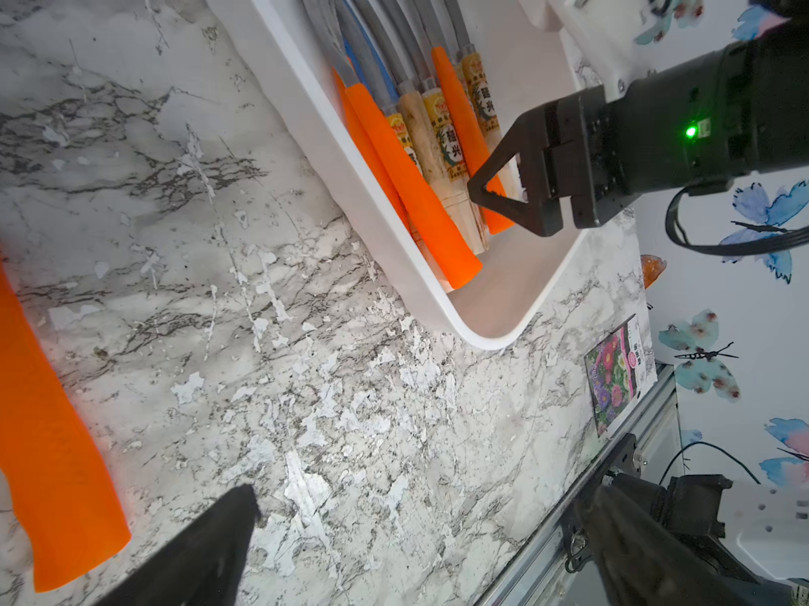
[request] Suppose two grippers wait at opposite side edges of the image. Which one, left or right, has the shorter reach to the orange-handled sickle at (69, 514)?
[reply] Left
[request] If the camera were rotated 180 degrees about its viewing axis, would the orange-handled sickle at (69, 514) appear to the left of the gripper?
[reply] No
